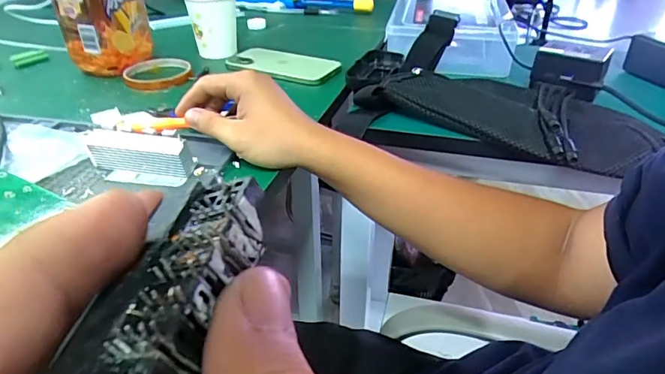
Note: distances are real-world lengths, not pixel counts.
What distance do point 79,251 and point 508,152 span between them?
449 millimetres

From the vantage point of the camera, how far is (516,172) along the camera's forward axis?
49.9 centimetres

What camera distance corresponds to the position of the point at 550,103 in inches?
20.72

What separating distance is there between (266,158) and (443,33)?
13.97 inches

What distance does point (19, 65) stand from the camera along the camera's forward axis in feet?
2.192

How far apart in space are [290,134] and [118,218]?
0.992 ft

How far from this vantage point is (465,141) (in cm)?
48.0

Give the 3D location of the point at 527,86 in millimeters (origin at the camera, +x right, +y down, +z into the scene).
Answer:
(240, -124, 579)

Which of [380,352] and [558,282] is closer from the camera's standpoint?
[558,282]

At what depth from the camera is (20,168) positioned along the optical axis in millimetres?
422

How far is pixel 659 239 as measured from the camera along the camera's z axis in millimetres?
264

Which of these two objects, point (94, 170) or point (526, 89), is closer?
point (94, 170)

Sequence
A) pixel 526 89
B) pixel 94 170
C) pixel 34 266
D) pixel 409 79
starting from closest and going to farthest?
pixel 34 266, pixel 94 170, pixel 409 79, pixel 526 89

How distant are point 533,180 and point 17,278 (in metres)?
0.512

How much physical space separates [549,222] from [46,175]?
43.2 centimetres

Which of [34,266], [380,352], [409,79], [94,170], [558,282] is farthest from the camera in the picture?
[409,79]

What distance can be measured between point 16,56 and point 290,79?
1.297 feet

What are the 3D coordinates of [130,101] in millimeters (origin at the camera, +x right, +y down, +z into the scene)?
(-235, -100, 546)

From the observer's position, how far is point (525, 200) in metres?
0.401

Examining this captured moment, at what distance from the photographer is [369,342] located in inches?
19.00

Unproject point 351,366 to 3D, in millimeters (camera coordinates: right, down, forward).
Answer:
(18, 165, 433)

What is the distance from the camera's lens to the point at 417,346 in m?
0.536

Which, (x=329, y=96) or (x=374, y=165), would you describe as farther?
(x=329, y=96)
